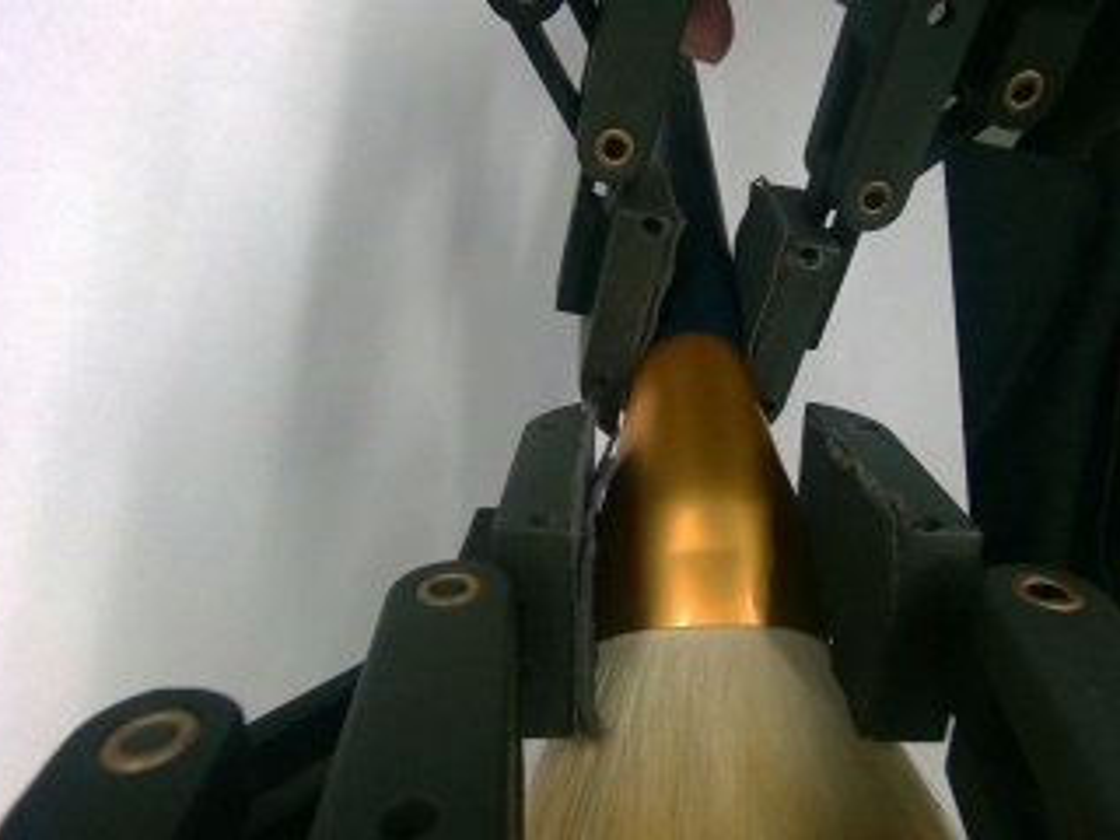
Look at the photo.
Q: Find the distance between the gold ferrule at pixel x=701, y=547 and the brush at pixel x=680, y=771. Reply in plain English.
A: The brush at pixel x=680, y=771 lies at a distance from the gold ferrule at pixel x=701, y=547 of about 2.4 centimetres.
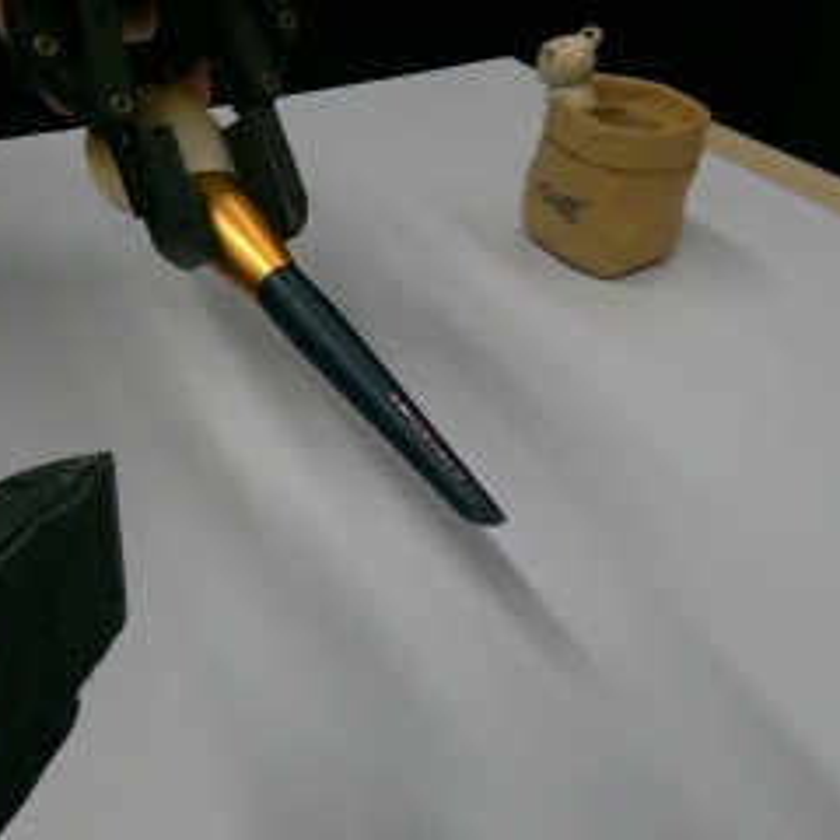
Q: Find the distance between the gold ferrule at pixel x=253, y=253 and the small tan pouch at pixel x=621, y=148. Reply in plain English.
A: The small tan pouch at pixel x=621, y=148 lies at a distance from the gold ferrule at pixel x=253, y=253 of about 19.8 centimetres.
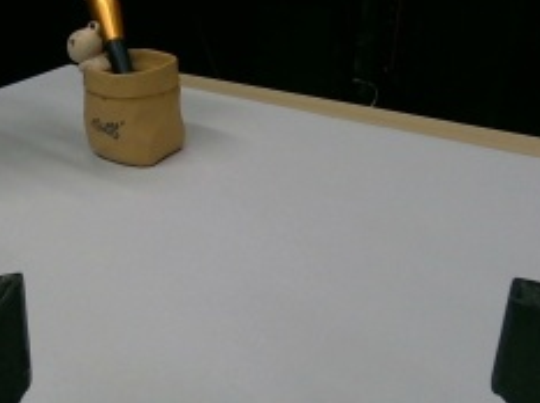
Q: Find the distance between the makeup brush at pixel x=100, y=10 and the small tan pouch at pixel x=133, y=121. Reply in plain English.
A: The small tan pouch at pixel x=133, y=121 lies at a distance from the makeup brush at pixel x=100, y=10 of about 9.0 centimetres.
